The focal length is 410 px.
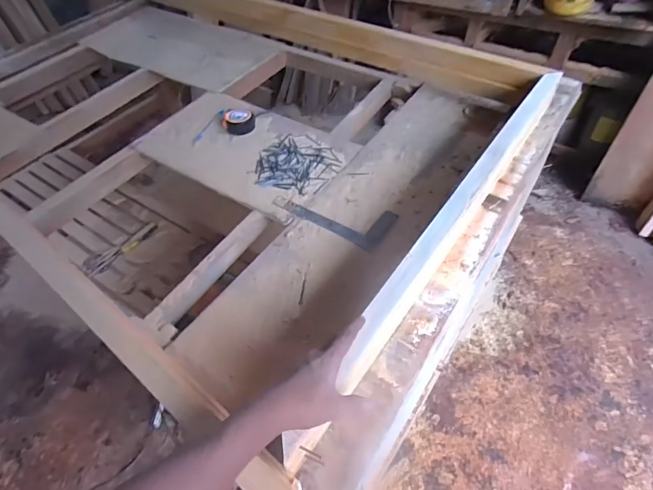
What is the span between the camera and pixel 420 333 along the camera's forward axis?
0.61 meters

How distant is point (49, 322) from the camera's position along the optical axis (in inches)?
65.53

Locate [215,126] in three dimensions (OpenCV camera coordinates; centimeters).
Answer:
(-30.0, -31.9, 109.1)

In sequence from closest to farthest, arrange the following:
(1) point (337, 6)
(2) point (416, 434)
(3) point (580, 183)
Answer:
(2) point (416, 434), (3) point (580, 183), (1) point (337, 6)

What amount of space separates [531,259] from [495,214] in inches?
43.90

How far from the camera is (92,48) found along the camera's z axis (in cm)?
147.2

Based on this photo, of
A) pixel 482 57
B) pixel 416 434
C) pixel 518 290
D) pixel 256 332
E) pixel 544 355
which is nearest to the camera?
pixel 256 332

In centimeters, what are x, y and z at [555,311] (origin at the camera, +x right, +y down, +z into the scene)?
(88.4, 25.5, 156.0)

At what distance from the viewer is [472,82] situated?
1062mm

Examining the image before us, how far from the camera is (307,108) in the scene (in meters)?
2.58

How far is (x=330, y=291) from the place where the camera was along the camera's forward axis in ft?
2.37

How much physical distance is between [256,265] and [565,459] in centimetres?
117.9

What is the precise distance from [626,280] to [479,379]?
0.76 m

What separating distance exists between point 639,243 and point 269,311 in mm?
1785

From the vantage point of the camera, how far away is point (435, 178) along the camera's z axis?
35.38 inches

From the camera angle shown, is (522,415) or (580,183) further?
(580,183)

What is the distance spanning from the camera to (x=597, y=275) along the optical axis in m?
1.64

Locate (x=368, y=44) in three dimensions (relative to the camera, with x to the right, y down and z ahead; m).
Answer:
(0.119, -0.571, 1.151)

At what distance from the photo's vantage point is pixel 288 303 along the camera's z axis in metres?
0.71

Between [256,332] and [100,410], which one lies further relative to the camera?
[100,410]

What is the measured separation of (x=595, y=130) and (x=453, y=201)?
164.8 centimetres

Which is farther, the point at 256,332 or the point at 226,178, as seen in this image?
the point at 226,178

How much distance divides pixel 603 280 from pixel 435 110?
1.12 m
